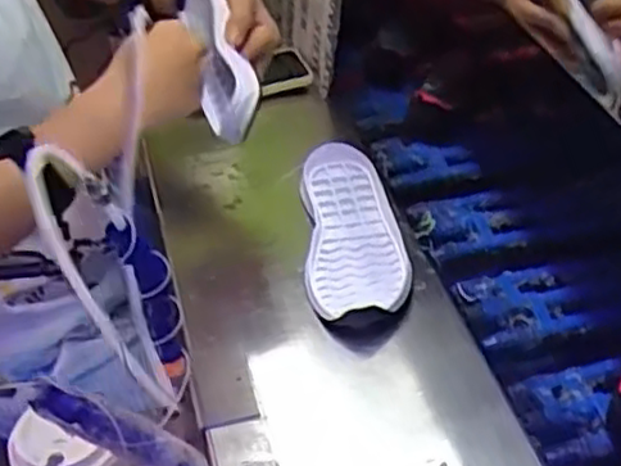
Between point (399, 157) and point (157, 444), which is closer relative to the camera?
point (157, 444)

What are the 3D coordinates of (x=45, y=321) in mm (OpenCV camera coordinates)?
(-274, 94, 898)

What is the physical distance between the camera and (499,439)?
0.661 metres

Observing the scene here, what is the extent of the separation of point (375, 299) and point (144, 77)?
29.7cm

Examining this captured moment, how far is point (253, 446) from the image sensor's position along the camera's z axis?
66.1 cm

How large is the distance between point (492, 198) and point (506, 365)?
257 millimetres

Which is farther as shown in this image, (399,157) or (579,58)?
(399,157)

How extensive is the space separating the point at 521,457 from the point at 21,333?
0.527 metres

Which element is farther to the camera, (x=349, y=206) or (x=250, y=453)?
(x=349, y=206)

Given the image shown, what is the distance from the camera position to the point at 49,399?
52.8 cm

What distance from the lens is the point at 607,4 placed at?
0.917 metres

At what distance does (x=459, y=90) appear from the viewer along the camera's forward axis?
119.3 cm

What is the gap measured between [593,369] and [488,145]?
53.5 centimetres

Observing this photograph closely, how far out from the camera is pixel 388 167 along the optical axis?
1.057 metres

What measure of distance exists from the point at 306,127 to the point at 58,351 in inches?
18.71

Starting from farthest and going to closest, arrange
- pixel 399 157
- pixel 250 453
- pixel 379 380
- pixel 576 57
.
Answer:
pixel 399 157 > pixel 576 57 > pixel 379 380 > pixel 250 453

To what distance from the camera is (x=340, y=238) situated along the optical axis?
0.871m

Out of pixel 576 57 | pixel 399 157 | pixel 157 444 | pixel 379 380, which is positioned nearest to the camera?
pixel 157 444

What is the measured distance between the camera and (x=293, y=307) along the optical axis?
783 millimetres

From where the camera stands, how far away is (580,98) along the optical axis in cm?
121.6

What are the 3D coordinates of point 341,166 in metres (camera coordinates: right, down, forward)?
(0.036, -0.072, 0.953)

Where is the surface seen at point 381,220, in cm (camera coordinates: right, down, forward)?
(7.5, -1.2, 88.2)

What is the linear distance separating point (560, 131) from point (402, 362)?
61.3cm
